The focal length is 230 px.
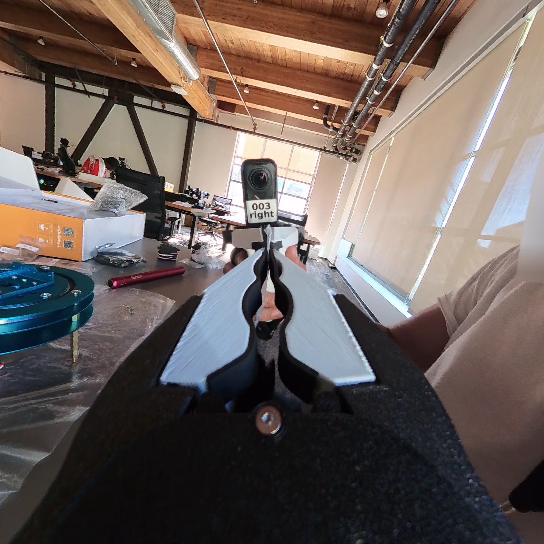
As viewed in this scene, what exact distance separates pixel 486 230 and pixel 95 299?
2.140 meters

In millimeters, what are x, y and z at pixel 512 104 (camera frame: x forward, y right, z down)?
(1621, 1710, -1191)

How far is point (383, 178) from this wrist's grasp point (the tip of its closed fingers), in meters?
4.527

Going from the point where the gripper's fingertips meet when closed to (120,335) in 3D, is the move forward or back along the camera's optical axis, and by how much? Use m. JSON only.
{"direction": "forward", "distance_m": 0.131}

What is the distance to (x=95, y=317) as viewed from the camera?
30.4 cm

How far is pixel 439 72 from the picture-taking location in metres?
2.751

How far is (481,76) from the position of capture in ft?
6.691

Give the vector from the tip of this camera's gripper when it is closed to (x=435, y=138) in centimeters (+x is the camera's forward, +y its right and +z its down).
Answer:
(240.8, 183.6, -148.7)

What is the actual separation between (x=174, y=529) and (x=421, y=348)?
0.398m

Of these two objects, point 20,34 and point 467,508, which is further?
point 20,34

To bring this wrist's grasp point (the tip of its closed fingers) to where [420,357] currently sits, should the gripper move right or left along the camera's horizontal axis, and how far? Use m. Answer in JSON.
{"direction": "right", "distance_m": 0.224}

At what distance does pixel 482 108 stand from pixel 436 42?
69.94 inches

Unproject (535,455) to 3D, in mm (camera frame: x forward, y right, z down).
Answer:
(167, 193, 134)

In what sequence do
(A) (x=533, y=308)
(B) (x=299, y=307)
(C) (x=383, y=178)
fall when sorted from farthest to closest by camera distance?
(C) (x=383, y=178)
(A) (x=533, y=308)
(B) (x=299, y=307)

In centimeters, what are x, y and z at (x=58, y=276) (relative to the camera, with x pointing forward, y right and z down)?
(23.1, -21.7, 0.5)

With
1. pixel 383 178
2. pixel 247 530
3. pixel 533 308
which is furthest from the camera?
pixel 383 178

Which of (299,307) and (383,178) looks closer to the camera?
(299,307)

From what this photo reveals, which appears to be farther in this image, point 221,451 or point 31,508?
point 31,508

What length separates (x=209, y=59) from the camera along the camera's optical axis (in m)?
4.202

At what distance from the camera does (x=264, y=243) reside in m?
0.158

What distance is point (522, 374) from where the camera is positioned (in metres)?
0.193

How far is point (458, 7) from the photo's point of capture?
242.6cm

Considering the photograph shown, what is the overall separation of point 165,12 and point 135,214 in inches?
148.19

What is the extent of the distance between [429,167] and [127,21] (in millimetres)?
4197

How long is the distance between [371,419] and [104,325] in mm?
342

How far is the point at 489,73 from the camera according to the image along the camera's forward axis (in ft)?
6.350

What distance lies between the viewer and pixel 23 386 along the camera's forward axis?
0.636 feet
